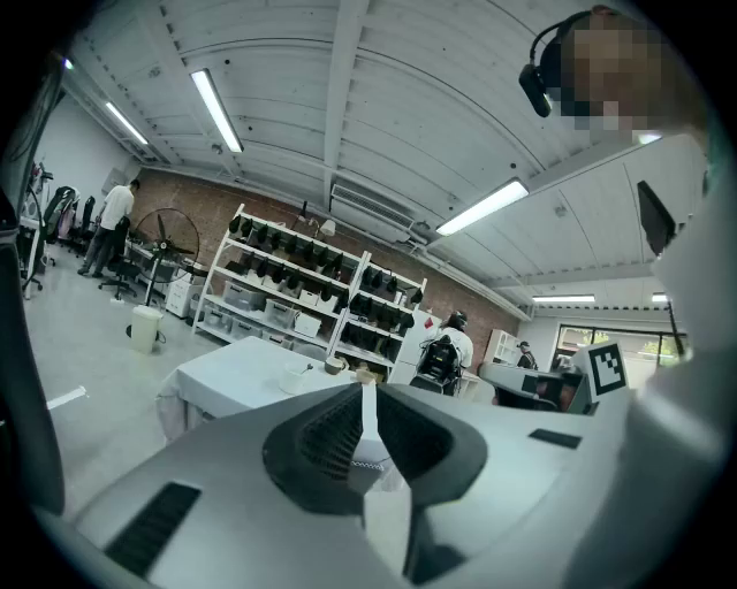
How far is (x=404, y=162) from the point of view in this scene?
1988 mm

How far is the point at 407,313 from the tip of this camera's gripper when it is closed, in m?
2.817

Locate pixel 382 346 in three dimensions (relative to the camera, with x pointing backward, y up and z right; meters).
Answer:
(-2.839, -0.836, 0.227)

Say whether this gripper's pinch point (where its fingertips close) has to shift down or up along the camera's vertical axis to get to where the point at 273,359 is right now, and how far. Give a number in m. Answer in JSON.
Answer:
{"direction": "down", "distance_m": 0.305}

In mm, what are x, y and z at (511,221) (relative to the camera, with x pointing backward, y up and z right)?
(-2069, 1134, 2136)

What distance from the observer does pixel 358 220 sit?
3246 mm

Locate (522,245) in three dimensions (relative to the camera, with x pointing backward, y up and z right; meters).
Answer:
(-2.376, 0.885, 2.630)

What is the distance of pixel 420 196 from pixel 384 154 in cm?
86.6

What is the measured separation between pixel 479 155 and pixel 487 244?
1.811m

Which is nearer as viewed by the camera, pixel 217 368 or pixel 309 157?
pixel 217 368

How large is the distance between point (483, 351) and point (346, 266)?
13.435 feet

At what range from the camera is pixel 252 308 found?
2633 mm

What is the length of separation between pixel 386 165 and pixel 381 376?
343.7 centimetres

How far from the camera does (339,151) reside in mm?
2092

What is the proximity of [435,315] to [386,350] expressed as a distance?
65.29 inches

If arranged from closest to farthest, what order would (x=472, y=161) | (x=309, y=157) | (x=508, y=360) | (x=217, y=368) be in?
(x=217, y=368), (x=472, y=161), (x=309, y=157), (x=508, y=360)

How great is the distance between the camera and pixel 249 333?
239.0cm

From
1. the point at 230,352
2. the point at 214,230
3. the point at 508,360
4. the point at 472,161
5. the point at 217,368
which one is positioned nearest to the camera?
the point at 217,368

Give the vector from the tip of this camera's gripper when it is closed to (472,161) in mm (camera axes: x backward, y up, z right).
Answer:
(-1446, 1635, 1196)

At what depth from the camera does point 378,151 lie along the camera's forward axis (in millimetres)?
1937

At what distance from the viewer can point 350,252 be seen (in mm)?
3597

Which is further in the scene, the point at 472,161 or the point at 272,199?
the point at 272,199

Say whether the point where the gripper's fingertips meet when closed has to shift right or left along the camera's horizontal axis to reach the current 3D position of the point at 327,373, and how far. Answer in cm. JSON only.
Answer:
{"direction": "left", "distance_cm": 26.0}

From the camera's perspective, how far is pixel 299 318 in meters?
2.542

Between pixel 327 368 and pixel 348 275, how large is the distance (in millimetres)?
2543

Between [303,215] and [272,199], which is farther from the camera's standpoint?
[272,199]

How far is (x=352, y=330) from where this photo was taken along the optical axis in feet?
8.903
